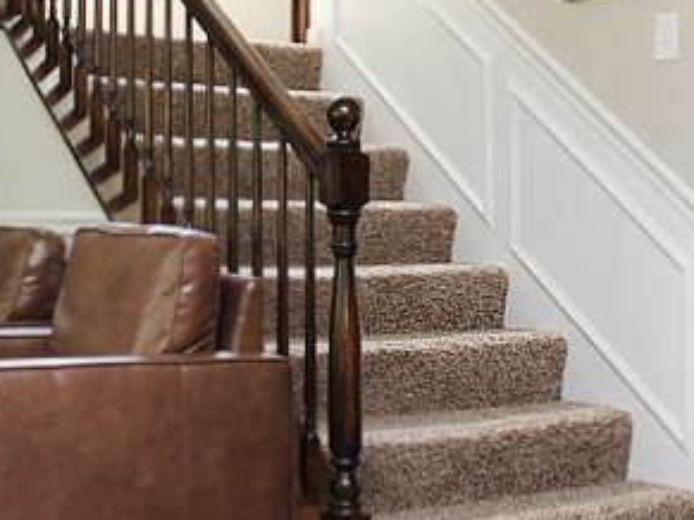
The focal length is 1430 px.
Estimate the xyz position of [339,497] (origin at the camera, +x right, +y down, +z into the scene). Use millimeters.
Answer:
(-14, 472, 2891)

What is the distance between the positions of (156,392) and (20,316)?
94cm

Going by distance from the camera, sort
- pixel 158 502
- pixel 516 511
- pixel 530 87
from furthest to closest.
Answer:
pixel 530 87 → pixel 516 511 → pixel 158 502

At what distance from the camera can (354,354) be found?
2.88m

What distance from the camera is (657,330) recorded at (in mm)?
3628

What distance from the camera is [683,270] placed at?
3.54 metres

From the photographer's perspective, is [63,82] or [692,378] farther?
[63,82]

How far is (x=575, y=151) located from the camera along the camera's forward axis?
12.6ft

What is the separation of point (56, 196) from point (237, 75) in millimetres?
1134

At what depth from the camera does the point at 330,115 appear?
2866 mm

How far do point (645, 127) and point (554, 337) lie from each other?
63cm

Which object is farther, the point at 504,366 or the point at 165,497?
the point at 504,366

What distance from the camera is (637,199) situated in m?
3.66

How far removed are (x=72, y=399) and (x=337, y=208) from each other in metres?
0.64

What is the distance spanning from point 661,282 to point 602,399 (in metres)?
0.38

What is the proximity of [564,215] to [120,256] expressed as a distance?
1.36m

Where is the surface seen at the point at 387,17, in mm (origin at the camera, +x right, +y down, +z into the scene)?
(134, -795, 4657)

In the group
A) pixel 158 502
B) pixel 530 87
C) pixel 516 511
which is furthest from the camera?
pixel 530 87

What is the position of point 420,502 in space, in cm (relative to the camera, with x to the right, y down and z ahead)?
(17, 55, 332)

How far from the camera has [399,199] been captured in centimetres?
450

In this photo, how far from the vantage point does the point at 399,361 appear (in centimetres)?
361

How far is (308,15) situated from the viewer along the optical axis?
513cm

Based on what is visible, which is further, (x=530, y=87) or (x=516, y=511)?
(x=530, y=87)
